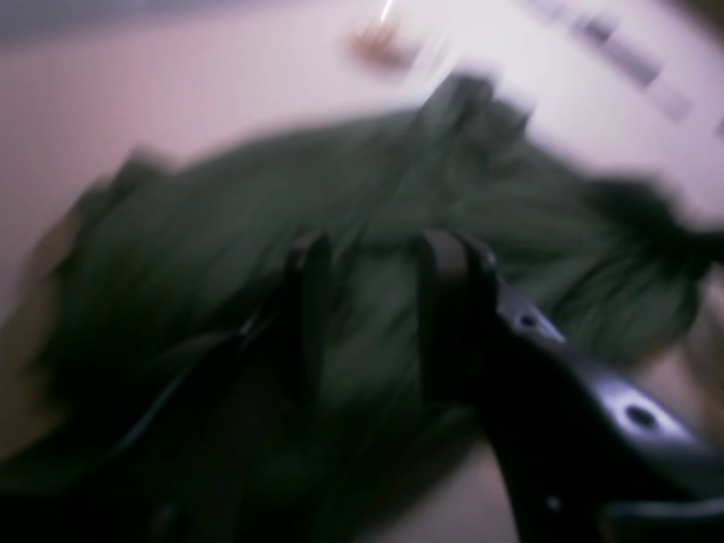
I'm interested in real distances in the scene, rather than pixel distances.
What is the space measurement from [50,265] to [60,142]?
89 millimetres

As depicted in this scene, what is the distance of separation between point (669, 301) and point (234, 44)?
443mm

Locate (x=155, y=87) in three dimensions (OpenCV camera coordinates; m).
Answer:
(-0.151, -0.135, 0.310)

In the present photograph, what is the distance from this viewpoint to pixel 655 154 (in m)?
0.485

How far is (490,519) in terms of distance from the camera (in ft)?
0.716

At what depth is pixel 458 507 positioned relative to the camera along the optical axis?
217mm

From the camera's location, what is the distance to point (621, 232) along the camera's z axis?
1.220 ft

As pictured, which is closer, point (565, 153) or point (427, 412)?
point (427, 412)

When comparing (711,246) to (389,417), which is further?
(711,246)

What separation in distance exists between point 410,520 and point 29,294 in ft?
0.738

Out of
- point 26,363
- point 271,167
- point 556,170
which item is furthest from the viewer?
point 556,170

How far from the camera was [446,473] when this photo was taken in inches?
8.84

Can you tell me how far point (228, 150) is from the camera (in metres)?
0.298

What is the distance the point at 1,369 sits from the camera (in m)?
0.195

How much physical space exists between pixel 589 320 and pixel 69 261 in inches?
13.23

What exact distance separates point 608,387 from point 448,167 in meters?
0.313

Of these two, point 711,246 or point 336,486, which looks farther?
point 711,246

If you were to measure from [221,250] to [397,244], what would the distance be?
11.7cm

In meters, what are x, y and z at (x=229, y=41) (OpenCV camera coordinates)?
(-0.114, -0.199, 0.363)

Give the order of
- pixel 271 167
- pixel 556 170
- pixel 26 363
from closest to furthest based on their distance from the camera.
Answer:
1. pixel 26 363
2. pixel 271 167
3. pixel 556 170

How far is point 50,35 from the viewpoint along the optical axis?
308 mm

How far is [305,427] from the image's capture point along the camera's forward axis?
214mm

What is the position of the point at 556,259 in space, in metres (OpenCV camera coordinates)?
(0.161, -0.010, 0.328)
